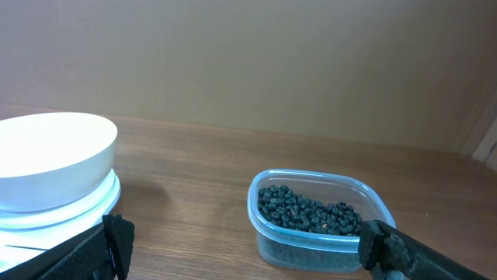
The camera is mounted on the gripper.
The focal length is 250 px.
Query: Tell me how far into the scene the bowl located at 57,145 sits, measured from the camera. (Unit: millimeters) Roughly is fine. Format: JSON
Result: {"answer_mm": 369}
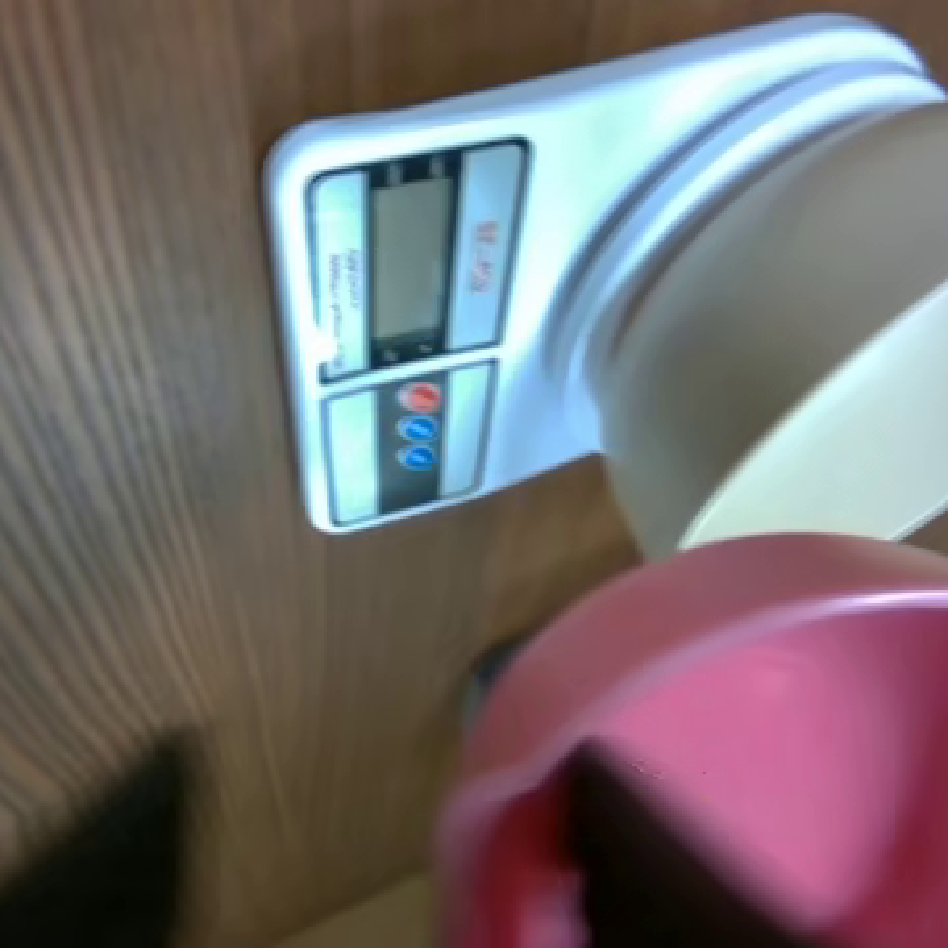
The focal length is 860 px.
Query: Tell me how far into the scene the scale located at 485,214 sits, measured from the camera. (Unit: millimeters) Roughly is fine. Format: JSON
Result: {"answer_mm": 213}
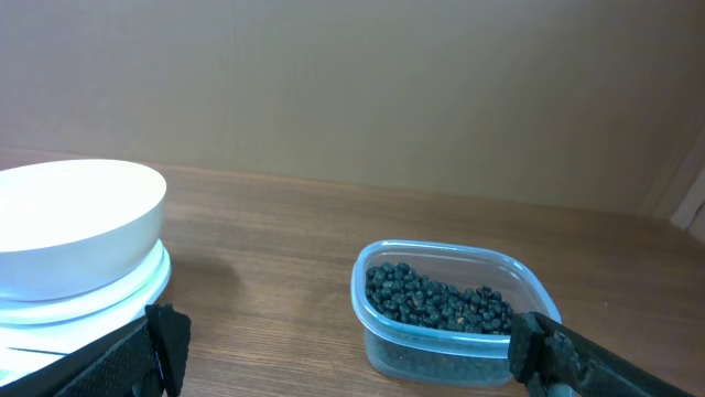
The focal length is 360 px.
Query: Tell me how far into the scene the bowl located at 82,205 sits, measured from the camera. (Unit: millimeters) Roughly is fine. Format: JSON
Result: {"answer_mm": 369}
